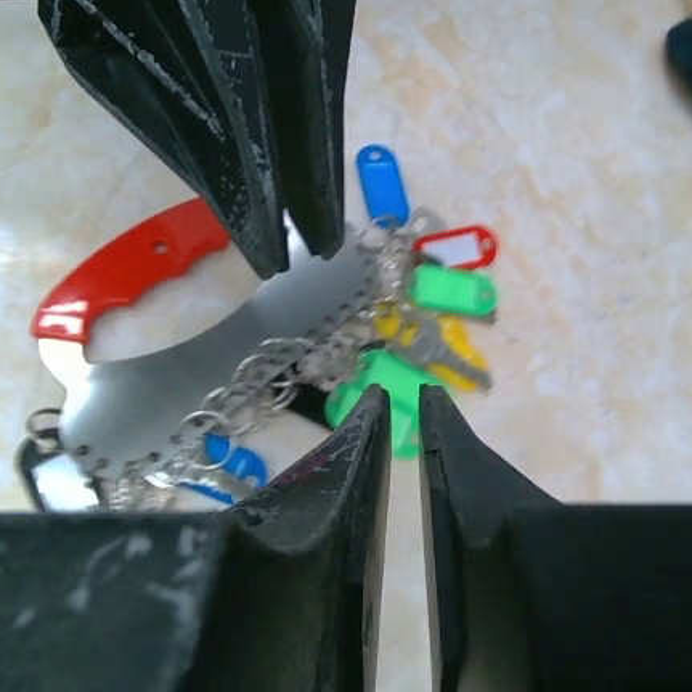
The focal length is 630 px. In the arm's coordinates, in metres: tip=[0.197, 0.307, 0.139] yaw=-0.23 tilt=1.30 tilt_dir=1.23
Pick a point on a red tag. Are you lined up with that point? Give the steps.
Red tag: pixel (468, 246)
Where the gripper would land if lowered straight down: (295, 477)
Gap right in the image ≈ 0.079 m
Gap up in the image ≈ 0.121 m
Image right, in the arm's axes = (cos(yaw), sin(yaw)) = (cos(-0.23), sin(-0.23)) = (0.974, -0.228)
Image up, in the arm's axes = (-sin(yaw), cos(yaw)) = (0.228, 0.974)
Move = gap right * image right + gap up * image up = 0.079 * (0.974, -0.228) + 0.121 * (0.228, 0.974) = (0.105, 0.100) m
Target = tip + move = (0.197, 0.307) + (0.105, 0.100) = (0.302, 0.407) m
Length of the move = sqrt(0.105^2 + 0.100^2) = 0.145 m
Lined up (within 0.02 m)? 0.145 >= 0.02, so no
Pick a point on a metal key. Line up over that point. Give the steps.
Metal key: pixel (426, 350)
Where the gripper would land if lowered straight down: (295, 477)
Gap right in the image ≈ 0.055 m
Gap up in the image ≈ 0.059 m
Image right, in the arm's axes = (cos(yaw), sin(yaw)) = (cos(-0.23), sin(-0.23)) = (0.974, -0.228)
Image up, in the arm's axes = (-sin(yaw), cos(yaw)) = (0.228, 0.974)
Move = gap right * image right + gap up * image up = 0.055 * (0.974, -0.228) + 0.059 * (0.228, 0.974) = (0.067, 0.045) m
Target = tip + move = (0.197, 0.307) + (0.067, 0.045) = (0.264, 0.352) m
Length of the move = sqrt(0.067^2 + 0.045^2) = 0.081 m
Already lined up (within 0.02 m)? 0.081 >= 0.02, so no
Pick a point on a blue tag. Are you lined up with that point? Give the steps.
Blue tag: pixel (376, 162)
Where the gripper would land if lowered straight down: (295, 477)
Gap right in the image ≈ 0.029 m
Gap up in the image ≈ 0.159 m
Image right, in the arm's axes = (cos(yaw), sin(yaw)) = (cos(-0.23), sin(-0.23)) = (0.974, -0.228)
Image up, in the arm's axes = (-sin(yaw), cos(yaw)) = (0.228, 0.974)
Move = gap right * image right + gap up * image up = 0.029 * (0.974, -0.228) + 0.159 * (0.228, 0.974) = (0.064, 0.148) m
Target = tip + move = (0.197, 0.307) + (0.064, 0.148) = (0.261, 0.455) m
Length of the move = sqrt(0.064^2 + 0.148^2) = 0.161 m
Lined up (within 0.02 m)? 0.161 >= 0.02, so no
